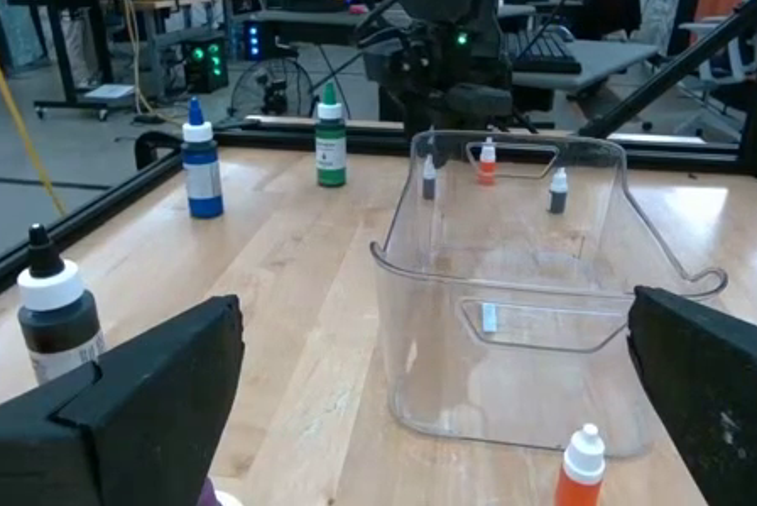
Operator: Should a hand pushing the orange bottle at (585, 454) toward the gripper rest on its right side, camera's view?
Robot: yes
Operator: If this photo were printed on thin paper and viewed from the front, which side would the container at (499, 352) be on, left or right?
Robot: right
